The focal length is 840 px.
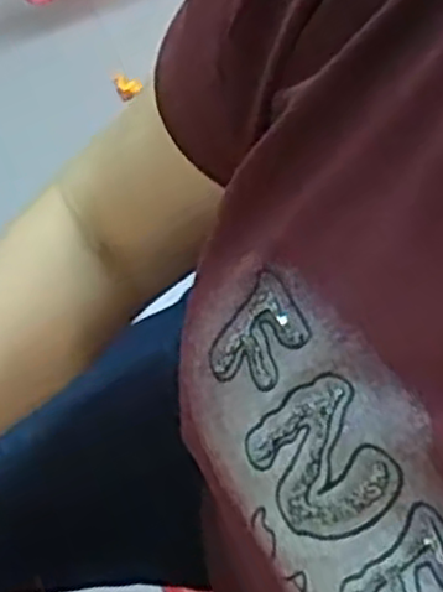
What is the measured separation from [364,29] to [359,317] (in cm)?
8.2

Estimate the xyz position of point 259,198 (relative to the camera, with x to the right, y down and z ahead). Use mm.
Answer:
(12, -33, 282)

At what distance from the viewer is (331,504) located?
0.27m

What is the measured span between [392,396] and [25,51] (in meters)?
1.31

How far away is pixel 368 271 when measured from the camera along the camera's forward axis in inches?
9.71

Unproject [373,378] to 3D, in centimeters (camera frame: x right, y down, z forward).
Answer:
(4.2, 2.2, 25.0)

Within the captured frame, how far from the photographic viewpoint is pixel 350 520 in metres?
0.27

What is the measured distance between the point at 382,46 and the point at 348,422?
10.8 centimetres

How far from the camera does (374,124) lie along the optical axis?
0.780ft

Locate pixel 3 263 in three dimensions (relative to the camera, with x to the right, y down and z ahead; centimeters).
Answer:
(-11.3, -1.7, 42.6)

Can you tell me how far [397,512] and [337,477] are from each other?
1.9cm

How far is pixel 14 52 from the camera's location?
1.40 m

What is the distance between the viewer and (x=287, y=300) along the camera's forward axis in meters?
0.27

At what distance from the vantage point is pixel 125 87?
55.34 inches

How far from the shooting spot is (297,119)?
256 mm

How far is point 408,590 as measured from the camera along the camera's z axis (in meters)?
0.25

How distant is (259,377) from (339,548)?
2.19 inches
